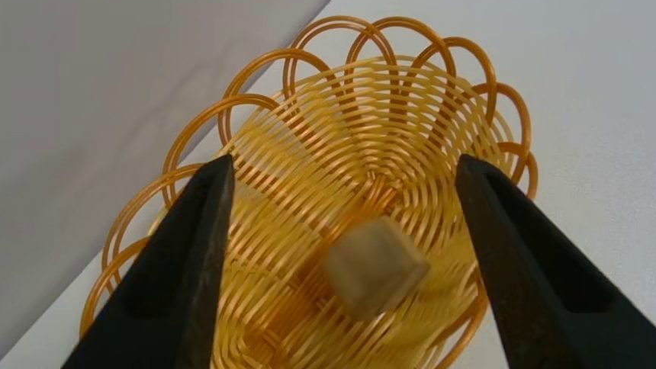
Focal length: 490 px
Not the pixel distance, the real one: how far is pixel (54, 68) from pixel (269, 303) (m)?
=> They're about 0.114 m apart.
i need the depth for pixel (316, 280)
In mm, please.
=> Roughly 198 mm from the viewpoint.
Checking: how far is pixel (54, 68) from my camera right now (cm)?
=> Looks like 16.0 cm.
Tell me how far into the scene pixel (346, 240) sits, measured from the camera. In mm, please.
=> Roughly 187 mm from the viewpoint.
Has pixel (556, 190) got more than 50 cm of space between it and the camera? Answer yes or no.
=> no
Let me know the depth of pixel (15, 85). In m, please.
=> Roughly 0.152 m from the viewpoint.
